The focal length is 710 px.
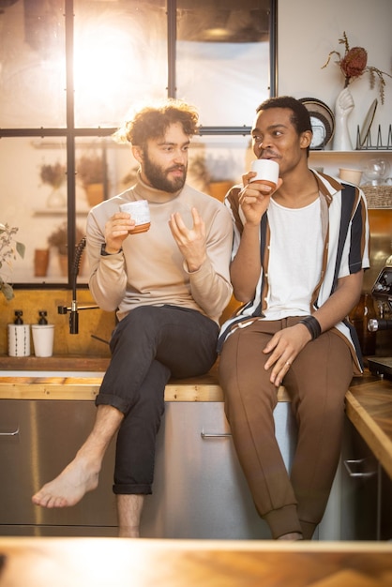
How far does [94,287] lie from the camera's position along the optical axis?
8.05 ft

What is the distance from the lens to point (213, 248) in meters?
2.47

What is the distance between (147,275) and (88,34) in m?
1.29

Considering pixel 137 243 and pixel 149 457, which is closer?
pixel 149 457

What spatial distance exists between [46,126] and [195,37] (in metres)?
0.76

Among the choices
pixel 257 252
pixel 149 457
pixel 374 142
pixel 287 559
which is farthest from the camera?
pixel 374 142

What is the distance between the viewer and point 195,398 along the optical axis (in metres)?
2.32

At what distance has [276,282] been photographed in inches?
96.0

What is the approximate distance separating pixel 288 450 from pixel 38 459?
84 cm

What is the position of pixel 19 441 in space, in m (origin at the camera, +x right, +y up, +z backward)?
(-0.60, -0.50, -2.42)

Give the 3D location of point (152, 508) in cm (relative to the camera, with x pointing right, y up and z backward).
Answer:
(-14, -71, -235)

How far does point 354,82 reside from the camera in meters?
3.06

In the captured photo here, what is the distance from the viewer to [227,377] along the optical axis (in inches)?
84.5

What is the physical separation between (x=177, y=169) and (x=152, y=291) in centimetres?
45

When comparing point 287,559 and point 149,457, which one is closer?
point 287,559

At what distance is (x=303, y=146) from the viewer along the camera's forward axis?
8.35 ft

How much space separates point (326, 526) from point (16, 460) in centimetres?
106

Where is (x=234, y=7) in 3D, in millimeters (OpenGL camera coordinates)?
(169, 1247, -3104)

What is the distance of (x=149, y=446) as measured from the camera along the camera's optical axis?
206 centimetres

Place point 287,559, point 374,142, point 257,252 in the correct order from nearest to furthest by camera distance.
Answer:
point 287,559
point 257,252
point 374,142

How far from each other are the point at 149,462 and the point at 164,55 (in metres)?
1.87

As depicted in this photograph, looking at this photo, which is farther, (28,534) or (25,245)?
(25,245)

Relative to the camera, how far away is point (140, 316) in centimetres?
217
